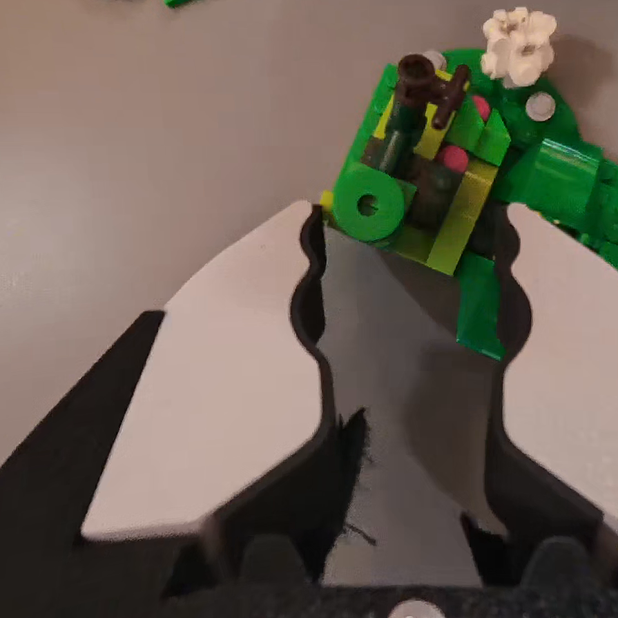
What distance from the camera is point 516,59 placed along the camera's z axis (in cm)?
12.3

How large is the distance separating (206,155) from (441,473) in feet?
0.379

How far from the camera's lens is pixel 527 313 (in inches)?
3.53

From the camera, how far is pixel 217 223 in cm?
17.0

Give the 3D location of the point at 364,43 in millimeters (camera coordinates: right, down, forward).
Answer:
(17, -79, 156)

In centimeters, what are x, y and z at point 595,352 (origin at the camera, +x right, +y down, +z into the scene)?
(4.4, 0.6, 8.0)

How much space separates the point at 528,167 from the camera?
0.444ft

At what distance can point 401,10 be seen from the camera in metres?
0.152

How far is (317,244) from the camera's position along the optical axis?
0.387 ft

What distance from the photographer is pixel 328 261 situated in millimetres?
163

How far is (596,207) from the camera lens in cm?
13.7

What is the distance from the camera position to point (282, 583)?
61mm

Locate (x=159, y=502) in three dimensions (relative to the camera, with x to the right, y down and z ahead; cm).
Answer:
(-1.6, 2.2, 7.1)
